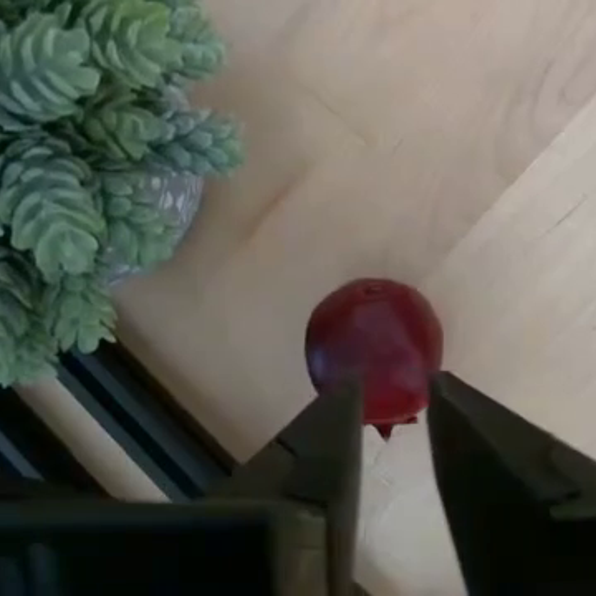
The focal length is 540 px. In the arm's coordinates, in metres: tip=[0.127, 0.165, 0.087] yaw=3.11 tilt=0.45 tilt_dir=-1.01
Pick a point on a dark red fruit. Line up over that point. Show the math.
Dark red fruit: at (373, 336)
Going straight down, the gripper lands at: (421, 364)
Error right in the picture: about -0.014 m
Error up in the picture: about 0.008 m
Picture right, in the arm's axes = (cos(yaw), sin(yaw)) = (cos(3.11), sin(3.11)) = (-1.000, 0.032)
Picture up, in the arm's axes = (-sin(yaw), cos(yaw)) = (-0.032, -1.000)
Move = error right * picture right + error up * picture up = -0.014 * (-1.000, 0.032) + 0.008 * (-0.032, -1.000) = (0.014, -0.008) m
Target = tip + move = (0.127, 0.165) + (0.014, -0.008) = (0.141, 0.157) m
Distance to move = sqrt(0.014^2 + (-0.008)^2) = 0.016 m
Already lined up (within 0.02 m)? 0.016 < 0.02, so yes
